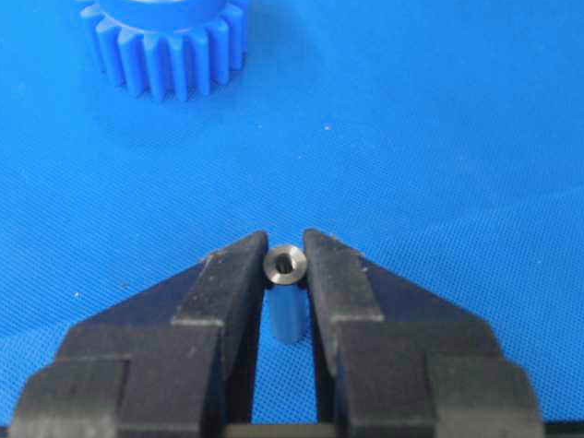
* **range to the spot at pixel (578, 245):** 217 mm
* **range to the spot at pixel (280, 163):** 225 mm
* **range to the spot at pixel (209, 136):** 230 mm
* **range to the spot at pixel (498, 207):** 223 mm
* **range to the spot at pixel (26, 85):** 235 mm
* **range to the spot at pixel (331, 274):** 111 mm
